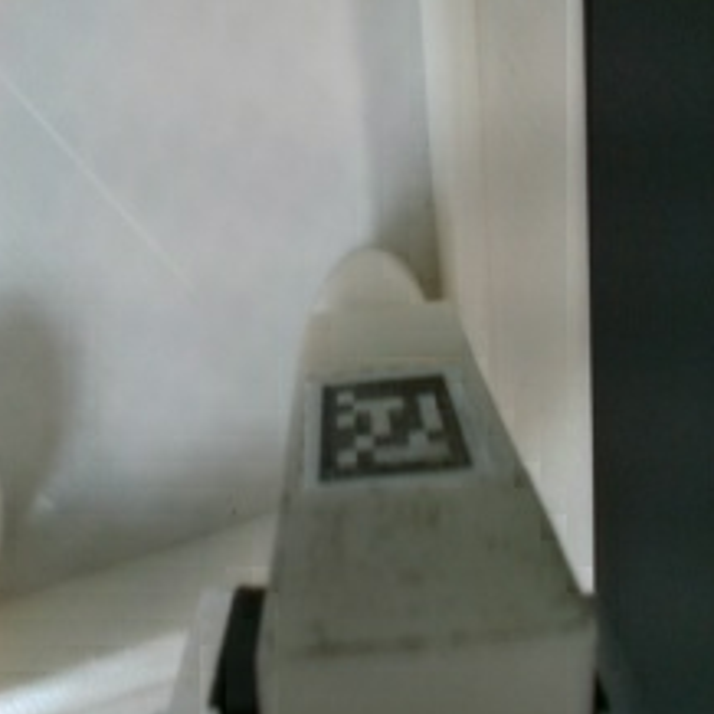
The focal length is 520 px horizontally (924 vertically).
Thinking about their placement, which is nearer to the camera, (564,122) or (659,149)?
(564,122)

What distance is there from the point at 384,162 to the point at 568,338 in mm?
48

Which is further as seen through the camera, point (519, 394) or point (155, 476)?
point (155, 476)

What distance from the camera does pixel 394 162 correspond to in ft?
0.414

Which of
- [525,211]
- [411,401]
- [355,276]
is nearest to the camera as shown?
[411,401]

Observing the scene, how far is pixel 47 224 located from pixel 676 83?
15.5 cm

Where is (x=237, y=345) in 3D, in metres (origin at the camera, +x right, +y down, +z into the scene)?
(-0.030, -0.002, 0.132)

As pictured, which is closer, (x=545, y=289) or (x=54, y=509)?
(x=545, y=289)

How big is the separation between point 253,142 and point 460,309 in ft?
0.178

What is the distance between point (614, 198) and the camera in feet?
0.434

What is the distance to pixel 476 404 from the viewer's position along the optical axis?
8.1cm

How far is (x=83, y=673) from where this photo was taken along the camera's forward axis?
0.414 ft

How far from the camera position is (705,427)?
14.6 centimetres

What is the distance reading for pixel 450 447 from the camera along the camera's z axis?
7.4 centimetres

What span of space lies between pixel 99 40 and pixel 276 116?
0.132 ft

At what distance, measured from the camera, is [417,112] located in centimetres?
12.5

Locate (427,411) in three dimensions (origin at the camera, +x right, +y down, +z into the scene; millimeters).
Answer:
(11, 5, 81)

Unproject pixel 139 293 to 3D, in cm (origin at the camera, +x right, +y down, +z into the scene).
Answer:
(-5.4, -0.9, 12.9)

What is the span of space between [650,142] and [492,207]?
55 millimetres

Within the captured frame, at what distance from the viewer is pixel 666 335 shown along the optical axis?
14.0 cm

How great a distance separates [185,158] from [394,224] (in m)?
0.051

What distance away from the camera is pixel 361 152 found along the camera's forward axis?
0.125 m

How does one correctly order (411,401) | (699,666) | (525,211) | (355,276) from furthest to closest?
(699,666), (355,276), (525,211), (411,401)
